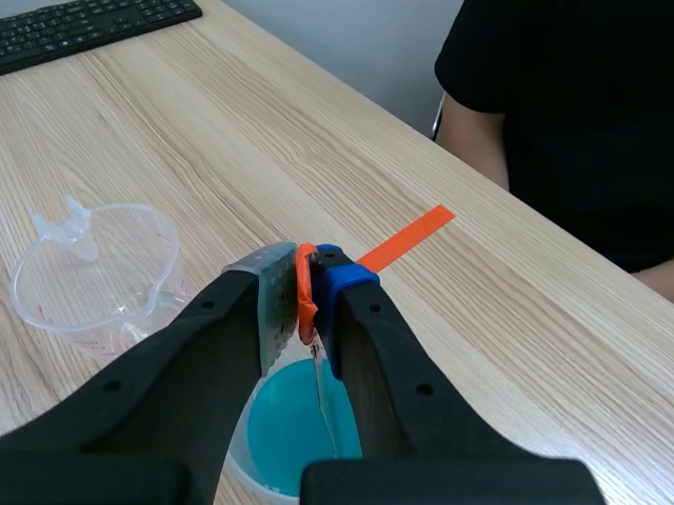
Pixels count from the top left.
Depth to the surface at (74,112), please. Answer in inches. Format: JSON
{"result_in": 18.4}
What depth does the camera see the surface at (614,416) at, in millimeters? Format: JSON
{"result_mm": 275}
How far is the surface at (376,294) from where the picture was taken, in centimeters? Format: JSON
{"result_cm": 9.6}
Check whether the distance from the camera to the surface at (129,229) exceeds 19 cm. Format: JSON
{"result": true}
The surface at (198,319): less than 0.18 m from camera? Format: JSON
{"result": true}
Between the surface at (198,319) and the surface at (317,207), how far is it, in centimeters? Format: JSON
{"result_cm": 30.9}
